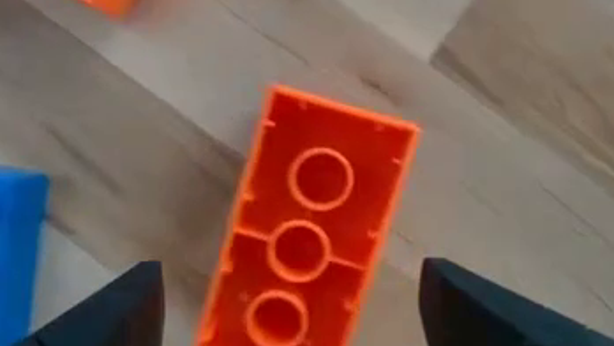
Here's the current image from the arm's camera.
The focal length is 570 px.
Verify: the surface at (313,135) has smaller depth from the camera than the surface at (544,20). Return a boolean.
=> True
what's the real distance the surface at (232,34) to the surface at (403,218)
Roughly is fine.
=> 0.06 m.
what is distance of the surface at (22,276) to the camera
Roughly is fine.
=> 0.14 m.
